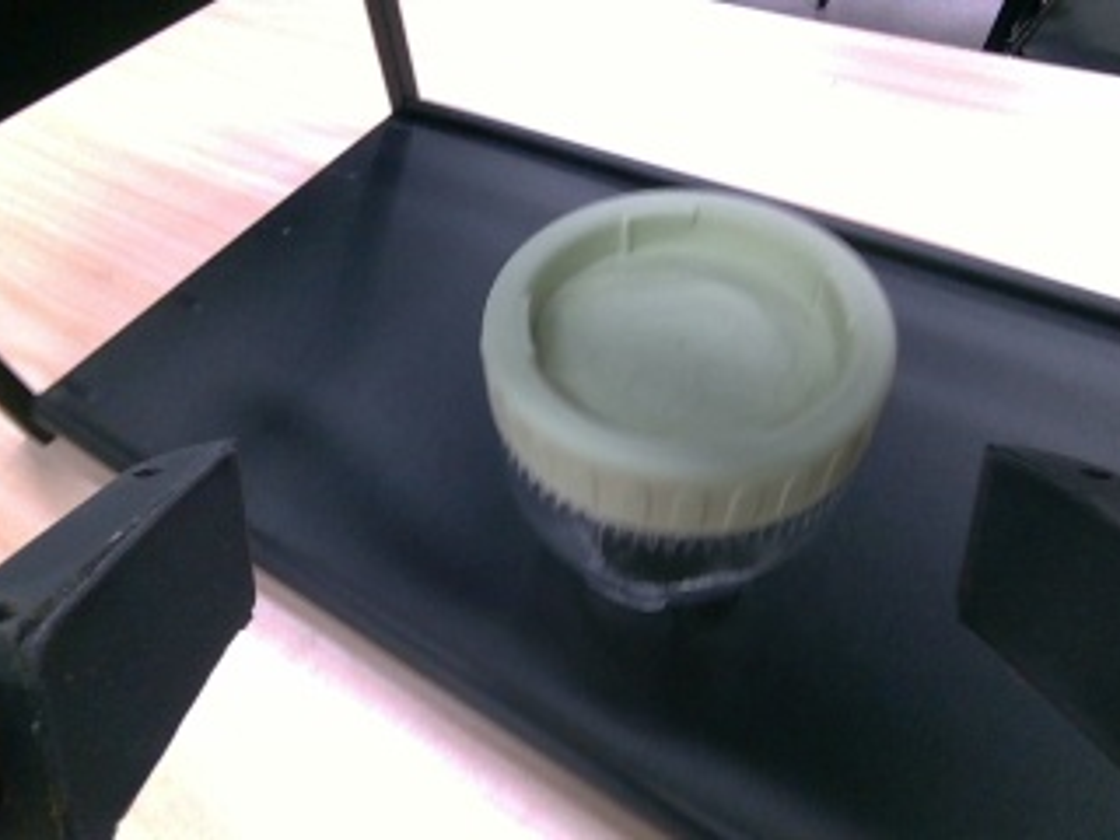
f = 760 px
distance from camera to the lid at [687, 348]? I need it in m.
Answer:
Roughly 0.154 m.
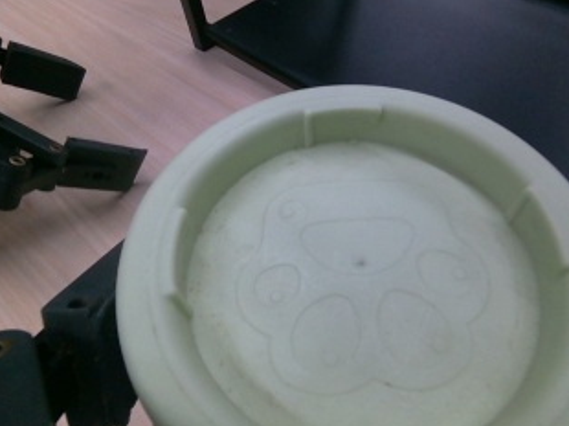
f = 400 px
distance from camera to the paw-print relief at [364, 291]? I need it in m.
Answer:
Roughly 0.071 m.
